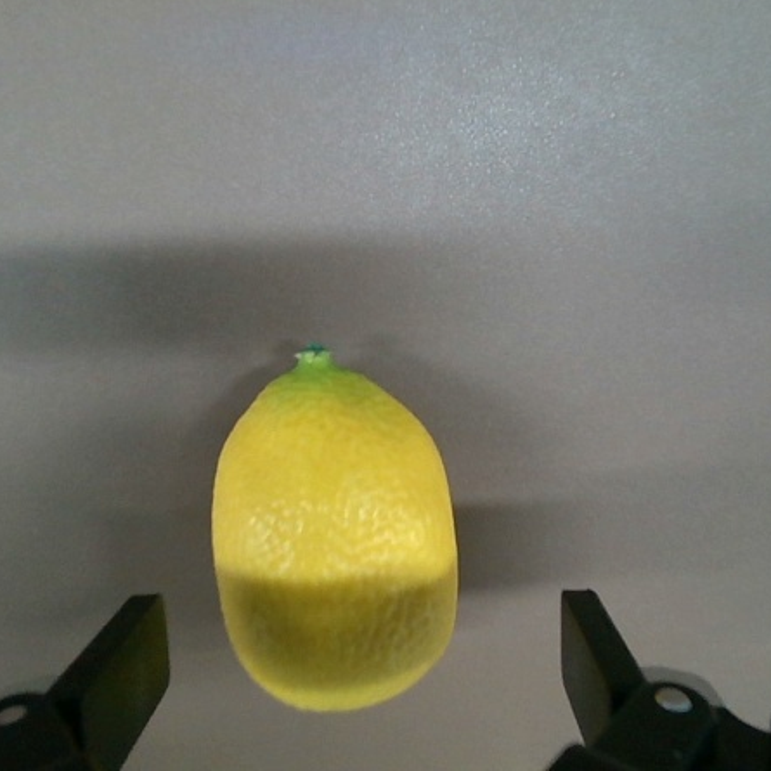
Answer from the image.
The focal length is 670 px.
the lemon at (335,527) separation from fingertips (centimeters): 3.2
